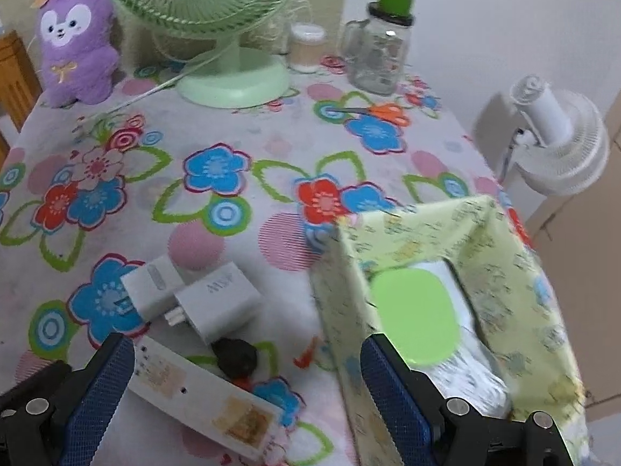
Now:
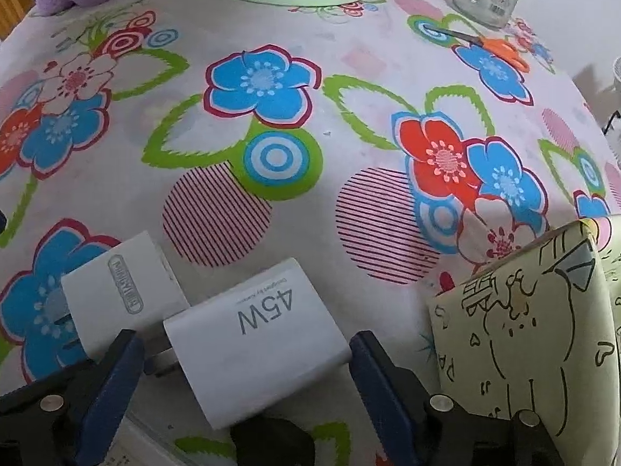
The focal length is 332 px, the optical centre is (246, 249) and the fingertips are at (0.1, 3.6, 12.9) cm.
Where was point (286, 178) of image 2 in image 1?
[231, 224]
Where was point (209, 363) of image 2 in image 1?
[198, 310]
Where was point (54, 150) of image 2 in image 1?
[93, 214]
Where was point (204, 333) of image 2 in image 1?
[196, 293]
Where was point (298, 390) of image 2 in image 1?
[243, 323]
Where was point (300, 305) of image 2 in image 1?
[236, 280]
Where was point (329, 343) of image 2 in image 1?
[253, 298]
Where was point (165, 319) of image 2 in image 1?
[175, 292]
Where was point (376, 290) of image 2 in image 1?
[283, 275]
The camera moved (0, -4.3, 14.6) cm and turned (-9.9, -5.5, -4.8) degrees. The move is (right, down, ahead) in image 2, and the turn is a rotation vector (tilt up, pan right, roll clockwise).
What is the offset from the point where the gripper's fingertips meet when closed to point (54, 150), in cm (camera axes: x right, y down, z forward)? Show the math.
Match in image 1: (93, 214)
Lens distortion: too large to triangulate
Estimated depth ≈ 18.8 cm
Right of the camera ≈ -12.8 cm
Down from the camera ≈ -6.6 cm
From the fingertips = (right, down, depth) − fingertips = (-12.8, -6.6, 18.8) − (0.1, 3.6, 12.9) = (-12.9, -10.2, 5.9) cm
Between the fingers? no
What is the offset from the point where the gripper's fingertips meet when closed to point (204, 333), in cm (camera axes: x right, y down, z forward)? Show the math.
Match in image 1: (196, 293)
Lens distortion: small
Corrected for the turn = (196, 293) rotated by (9.9, 5.5, 4.8) degrees = (227, 232)
Parallax in y = 232 − 333 = -101 px
Pixels from centre = 232 − 249 = -17 px
Depth = (focal length × move down − pixels from centre × move ahead) / parallax = (332 × (-4.3) − (-17) × 14.6) / (-101) = (-1427.6 − (-248.2)) / (-101) = -1179.4 / (-101) = 11.7 cm
Right of the camera = (x − centre x) × depth / focal length = (204 − 246) × 11.7 / 332 = -1.5 cm
Down from the camera = (y − centre y) × depth / focal length = (333 − 249) × 11.7 / 332 = 3.0 cm
From the fingertips = (right, down, depth) − fingertips = (-1.5, 3.0, 11.7) − (0.1, 3.6, 12.9) = (-1.6, -0.6, -1.2) cm
Between the fingers? yes
